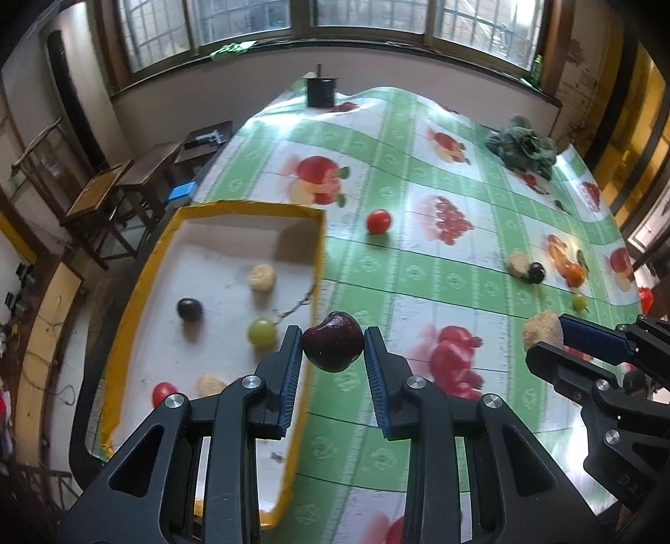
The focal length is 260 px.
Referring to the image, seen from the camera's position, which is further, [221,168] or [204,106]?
[204,106]

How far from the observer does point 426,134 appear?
410mm

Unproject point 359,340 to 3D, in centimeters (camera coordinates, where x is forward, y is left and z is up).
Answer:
(11.4, -1.2, -3.0)

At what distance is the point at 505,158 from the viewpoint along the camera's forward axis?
15.89 inches

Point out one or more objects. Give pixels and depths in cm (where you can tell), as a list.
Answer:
- red tomato [163,393]
- yellow-rimmed tray [251,206]: 26.4 cm
- dark red cherry [333,347]: 10.9 cm
- tan fruit [261,276]: 24.5 cm
- green grape [262,331]: 21.5 cm
- dark grape [189,309]: 22.3 cm

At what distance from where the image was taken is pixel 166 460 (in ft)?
0.135

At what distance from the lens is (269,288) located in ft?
0.826

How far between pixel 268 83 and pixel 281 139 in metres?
1.037

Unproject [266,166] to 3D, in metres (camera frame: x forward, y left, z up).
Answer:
(0.328, 0.090, 0.147)

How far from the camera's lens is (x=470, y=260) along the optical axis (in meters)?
0.285

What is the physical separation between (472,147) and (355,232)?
357mm

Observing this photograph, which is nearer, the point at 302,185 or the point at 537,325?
the point at 537,325

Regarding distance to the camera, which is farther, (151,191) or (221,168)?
(151,191)

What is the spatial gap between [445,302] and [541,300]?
15.0 centimetres

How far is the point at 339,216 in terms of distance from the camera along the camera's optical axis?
1.047ft

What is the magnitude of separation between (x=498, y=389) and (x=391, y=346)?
4.94 inches

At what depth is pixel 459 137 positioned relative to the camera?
0.435m

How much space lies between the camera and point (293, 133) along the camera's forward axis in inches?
13.85
